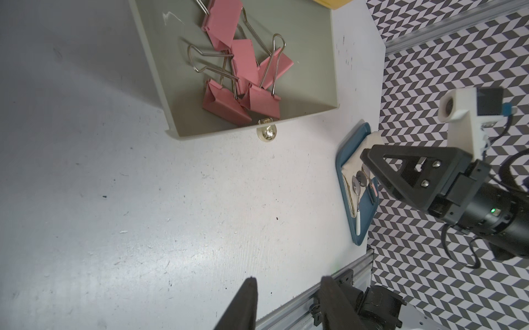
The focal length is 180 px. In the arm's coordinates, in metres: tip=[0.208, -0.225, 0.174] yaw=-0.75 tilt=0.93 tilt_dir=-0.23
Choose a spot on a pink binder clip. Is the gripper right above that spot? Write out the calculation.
Pink binder clip: at (221, 103)
Where the gripper would land: (279, 281)
Gap right in the image ≈ 0.041 m (as if seen from straight overhead; perspective puts the point's pixel left of the landing spot)
Gap up in the image ≈ 0.116 m
Image right, in the arm's axes = (cos(yaw), sin(yaw)) = (cos(-0.75), sin(-0.75)) = (0.732, -0.682)
Image up, in the arm's axes = (-sin(yaw), cos(yaw)) = (0.682, 0.732)
Move = gap right × image right + gap up × image up = 0.041 × (0.732, -0.682) + 0.116 × (0.682, 0.732) = (0.109, 0.057) m
Target = tip + move = (0.208, -0.225) + (0.109, 0.057) = (0.317, -0.168) m
Length of the move = √(0.109² + 0.057²) = 0.123 m
Lined up (within 0.02 m)? 0.123 ≥ 0.02, so no
